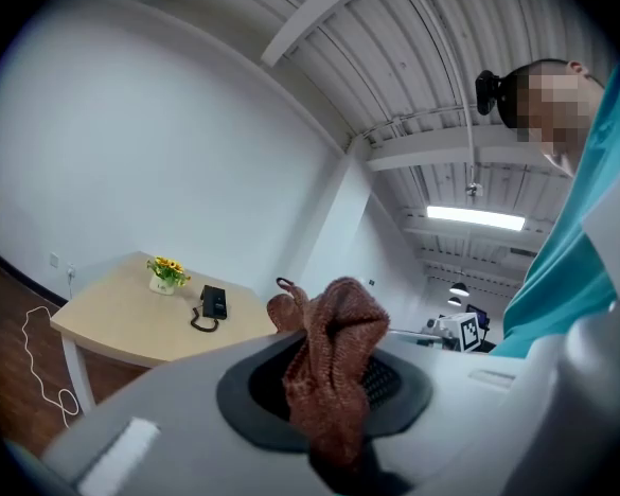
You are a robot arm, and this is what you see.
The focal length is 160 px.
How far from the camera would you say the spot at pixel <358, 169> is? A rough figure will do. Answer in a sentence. From the viewpoint of this photo, the spot at pixel <358, 169> is 1.7 m away.
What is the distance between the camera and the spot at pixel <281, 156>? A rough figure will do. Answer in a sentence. From the viewpoint of this photo, the spot at pixel <281, 156> is 1.4 m away.
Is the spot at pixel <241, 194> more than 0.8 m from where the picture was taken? yes
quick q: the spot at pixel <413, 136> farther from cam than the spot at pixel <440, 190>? no
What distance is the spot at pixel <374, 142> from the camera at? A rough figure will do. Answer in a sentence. Looking through the camera, the spot at pixel <374, 142> is about 1.8 m away.
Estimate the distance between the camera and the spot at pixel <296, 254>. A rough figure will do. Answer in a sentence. Looking through the camera, the spot at pixel <296, 254> is about 1.7 m away.
